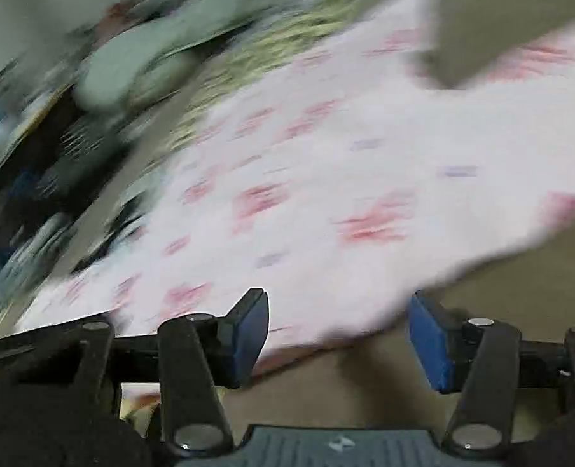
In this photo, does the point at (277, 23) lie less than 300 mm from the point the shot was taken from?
No.
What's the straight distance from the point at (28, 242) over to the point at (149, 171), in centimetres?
24.1 cm.
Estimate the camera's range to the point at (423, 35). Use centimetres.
32.9 cm.
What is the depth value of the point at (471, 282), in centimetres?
16.3 cm.
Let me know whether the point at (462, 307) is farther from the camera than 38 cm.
No.
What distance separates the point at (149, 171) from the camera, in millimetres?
602 mm.
